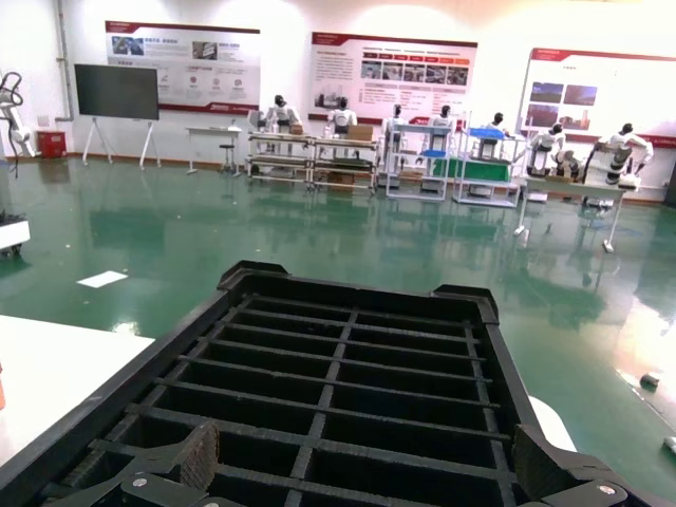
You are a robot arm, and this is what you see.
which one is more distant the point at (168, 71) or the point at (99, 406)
In this photo, of the point at (168, 71) and the point at (99, 406), the more distant one is the point at (168, 71).

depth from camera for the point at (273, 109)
The picture puts the point at (273, 109) at a depth of 6.82 m.

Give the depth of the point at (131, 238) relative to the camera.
The point at (131, 238) lies at roughly 3.62 m from the camera.

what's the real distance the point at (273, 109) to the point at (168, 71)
The Euclidean distance from the point at (273, 109) to the point at (168, 71) measures 2.01 m.

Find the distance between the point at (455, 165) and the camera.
From where the picture was taken, the point at (455, 165) is about 6.42 m away.

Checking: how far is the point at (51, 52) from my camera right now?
The point at (51, 52) has a depth from the camera of 6.75 m.

